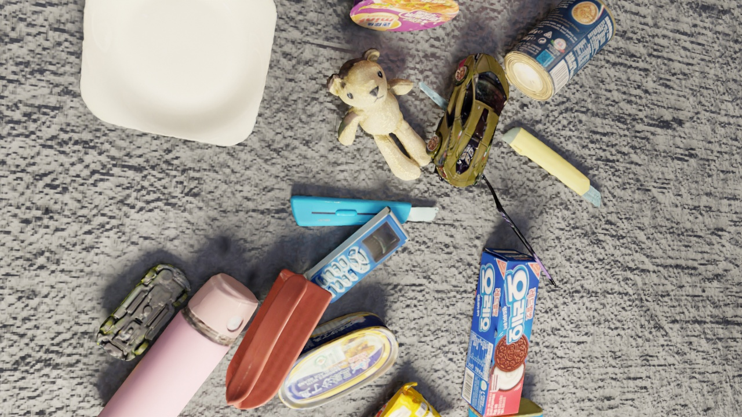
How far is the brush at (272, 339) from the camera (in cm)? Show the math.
Edges: (309, 280), (235, 406)
True size across the view ≈ 15.1 cm
Apparent size = √((309 − 235)² + (406 − 280)²) = 146 px
Focal length ≈ 530 px
Depth = focal length × true size ÷ apparent size = 530 × 15.1 ÷ 146 = 54.8 cm
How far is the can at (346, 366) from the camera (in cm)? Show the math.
Edges: (278, 395), (395, 337)
True size across the view ≈ 15.2 cm
Apparent size = √((395 − 278)² + (395 − 337)²) = 131 px
Depth = focal length × true size ÷ apparent size = 530 × 15.2 ÷ 131 = 61.5 cm
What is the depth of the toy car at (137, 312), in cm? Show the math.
Edges: (179, 269), (110, 354)
True size across the view ≈ 11.3 cm
Apparent size = √((179 − 110)² + (354 − 269)²) = 109 px
Depth = focal length × true size ÷ apparent size = 530 × 11.3 ÷ 109 = 54.9 cm
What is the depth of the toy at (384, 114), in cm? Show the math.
Edges: (373, 48), (404, 180)
True size across the view ≈ 14.9 cm
Apparent size = √((404 − 373)² + (180 − 48)²) = 136 px
Depth = focal length × true size ÷ apparent size = 530 × 14.9 ÷ 136 = 58.1 cm
